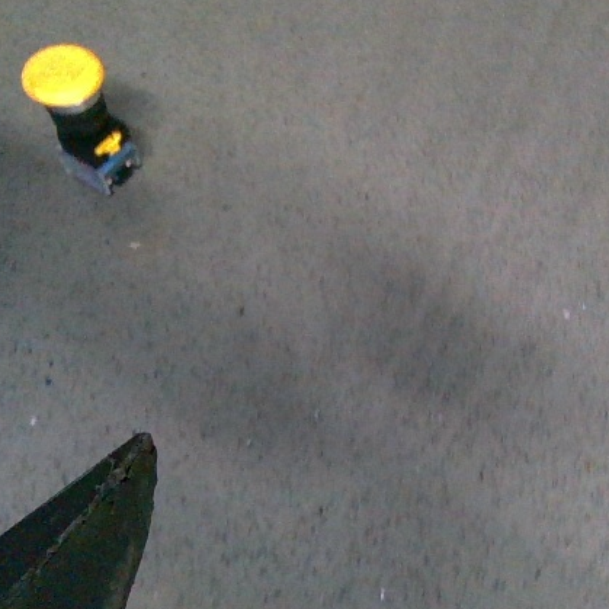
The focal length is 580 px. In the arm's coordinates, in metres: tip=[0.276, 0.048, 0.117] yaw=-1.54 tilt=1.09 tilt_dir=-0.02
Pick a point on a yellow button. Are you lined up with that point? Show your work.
Yellow button: pixel (63, 76)
Going straight down, the gripper lands at: (326, 593)
Gap right in the image ≈ -0.139 m
Gap up in the image ≈ 0.212 m
Image right, in the arm's axes = (cos(yaw), sin(yaw)) = (cos(-1.54), sin(-1.54)) = (0.031, -1.000)
Image up, in the arm's axes = (-sin(yaw), cos(yaw)) = (1.000, 0.031)
Move = gap right × image right + gap up × image up = -0.139 × (0.031, -1.000) + 0.212 × (1.000, 0.031) = (0.208, 0.146) m
Target = tip + move = (0.276, 0.048) + (0.208, 0.146) = (0.484, 0.194) m
Length of the move = √(0.208² + 0.146²) = 0.254 m
Lined up (within 0.02 m)? 0.254 ≥ 0.02, so no
